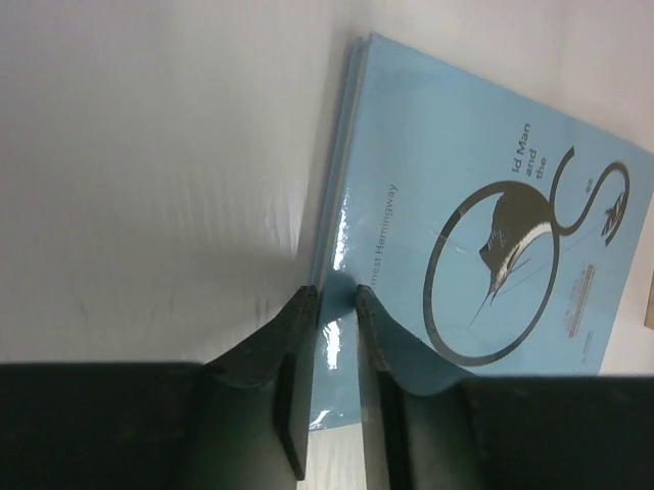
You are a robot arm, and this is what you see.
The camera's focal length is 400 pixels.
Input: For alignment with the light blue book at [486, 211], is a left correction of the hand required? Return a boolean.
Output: false
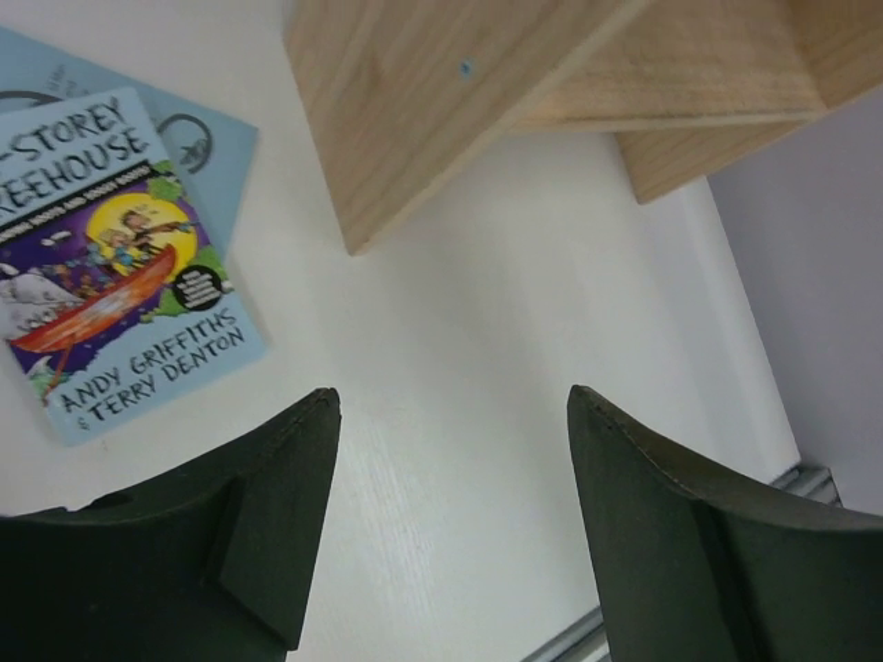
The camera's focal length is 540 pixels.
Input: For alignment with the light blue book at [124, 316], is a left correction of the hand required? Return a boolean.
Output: true
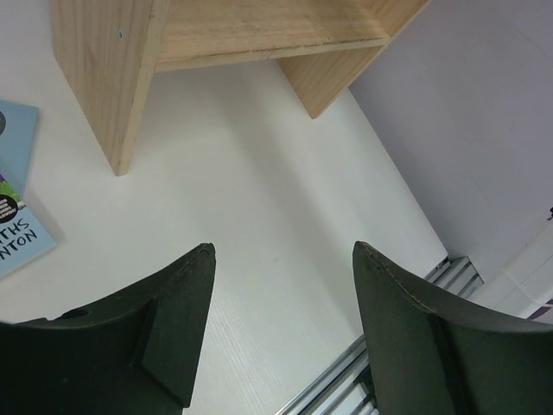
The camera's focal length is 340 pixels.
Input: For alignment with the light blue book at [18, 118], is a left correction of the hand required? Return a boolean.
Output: true
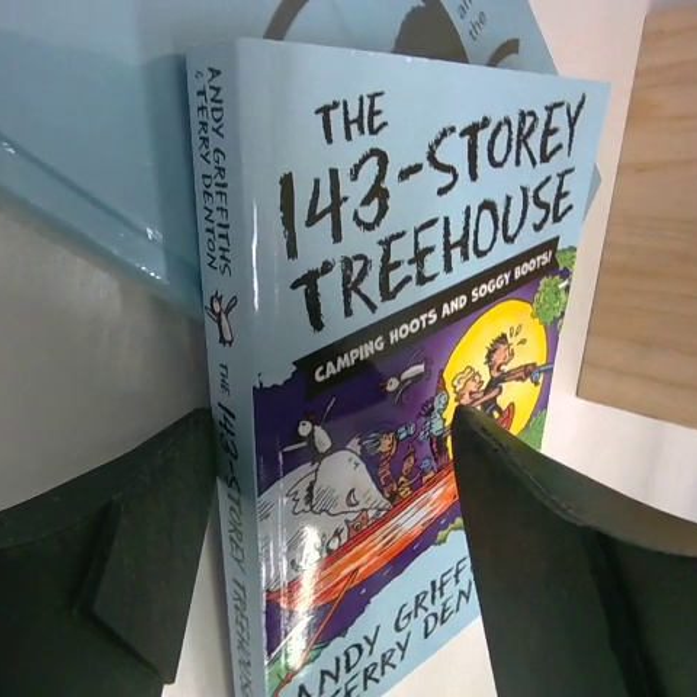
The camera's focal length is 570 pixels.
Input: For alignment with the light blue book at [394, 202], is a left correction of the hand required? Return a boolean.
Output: false
